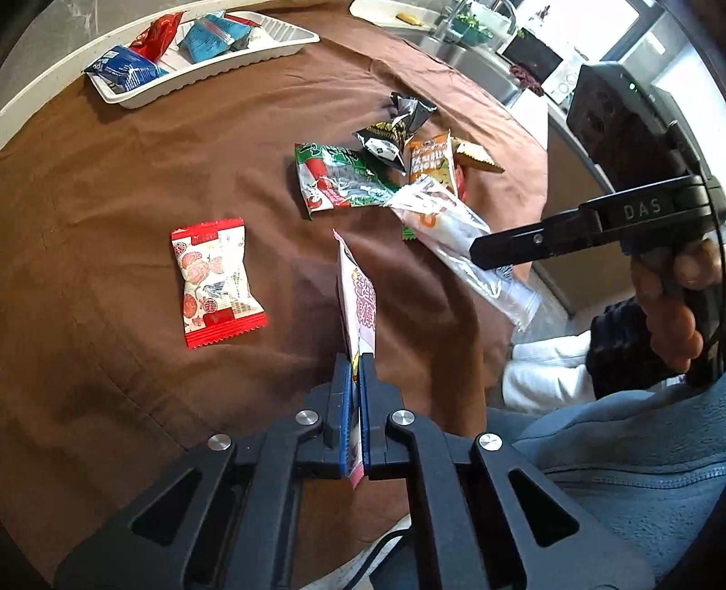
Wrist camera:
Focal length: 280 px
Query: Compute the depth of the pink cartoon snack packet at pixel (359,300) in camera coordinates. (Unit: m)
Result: 0.130 m
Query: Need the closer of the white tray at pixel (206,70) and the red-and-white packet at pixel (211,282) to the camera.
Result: The red-and-white packet
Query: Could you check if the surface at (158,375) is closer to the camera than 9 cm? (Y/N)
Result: N
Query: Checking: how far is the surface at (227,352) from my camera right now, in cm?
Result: 13.2 cm
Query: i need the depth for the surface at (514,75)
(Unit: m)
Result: 0.771 m
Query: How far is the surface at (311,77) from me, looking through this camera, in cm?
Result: 25.0 cm
